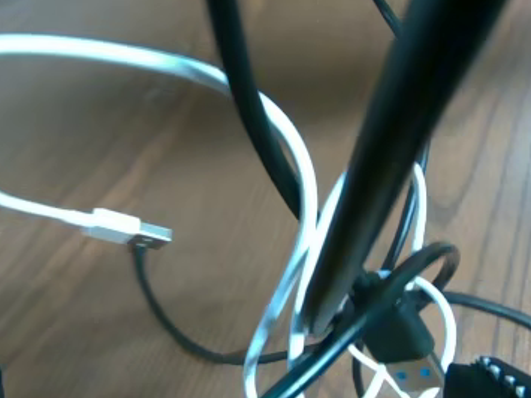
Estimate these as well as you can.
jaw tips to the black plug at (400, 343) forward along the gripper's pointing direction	6.3 centimeters.
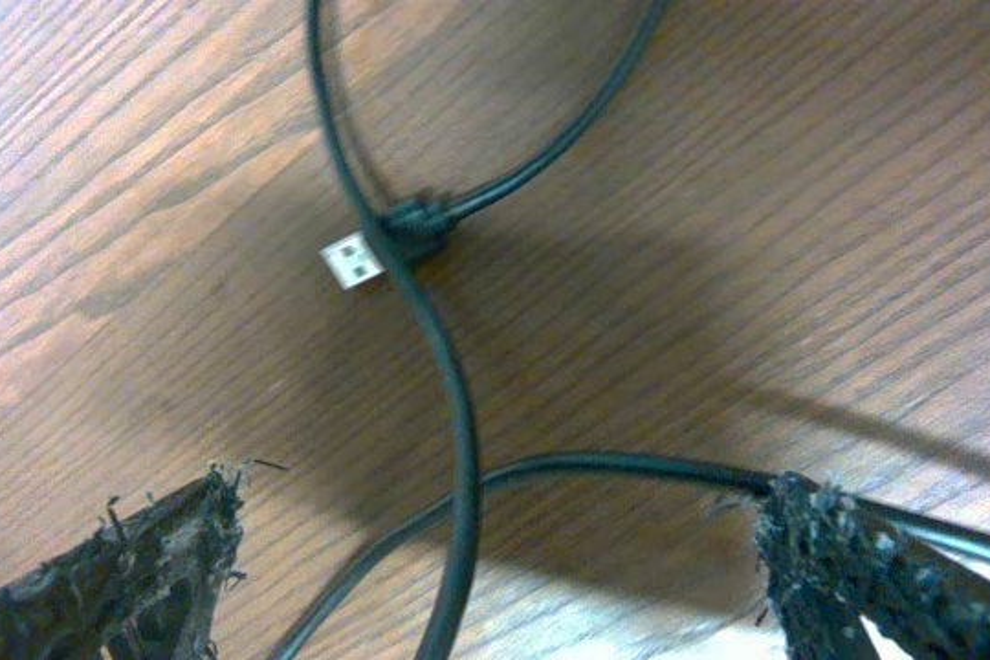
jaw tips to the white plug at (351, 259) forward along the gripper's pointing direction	7.9 centimeters.
